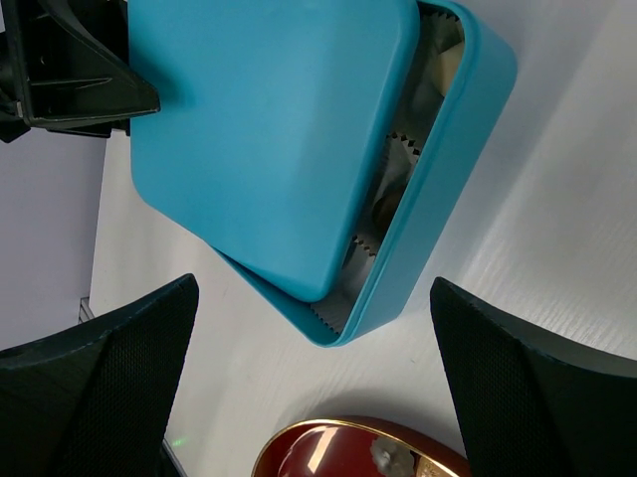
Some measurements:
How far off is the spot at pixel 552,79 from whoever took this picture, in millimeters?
Approx. 183 mm
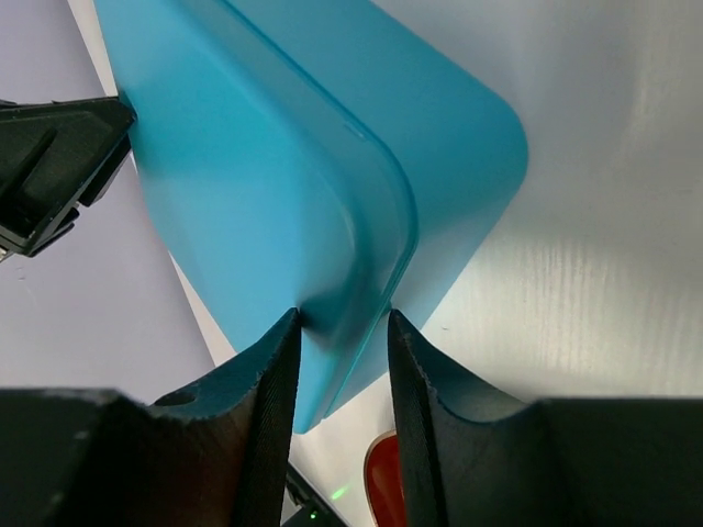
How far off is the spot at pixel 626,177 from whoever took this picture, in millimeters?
Approx. 115 mm
